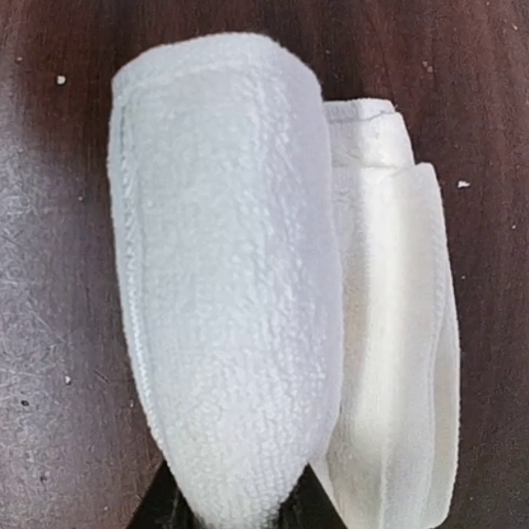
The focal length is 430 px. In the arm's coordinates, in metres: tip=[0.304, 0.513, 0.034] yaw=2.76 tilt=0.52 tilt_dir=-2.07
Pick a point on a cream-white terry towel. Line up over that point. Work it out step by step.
Cream-white terry towel: pixel (278, 218)
Where the gripper would land: (236, 460)
Error right in the picture ≈ 0.004 m
Error up in the picture ≈ 0.052 m
Picture right, in the arm's axes = (cos(yaw), sin(yaw)) = (cos(2.76), sin(2.76)) = (-0.928, 0.372)
Picture up, in the arm's axes = (-sin(yaw), cos(yaw)) = (-0.372, -0.928)
Move = error right * picture right + error up * picture up = 0.004 * (-0.928, 0.372) + 0.052 * (-0.372, -0.928) = (-0.023, -0.047) m
Target = tip + move = (0.304, 0.513) + (-0.023, -0.047) = (0.281, 0.466) m
Distance to move = sqrt((-0.023)^2 + (-0.047)^2) = 0.052 m
Lined up before the move (within 0.02 m)? 0.052 >= 0.02, so no
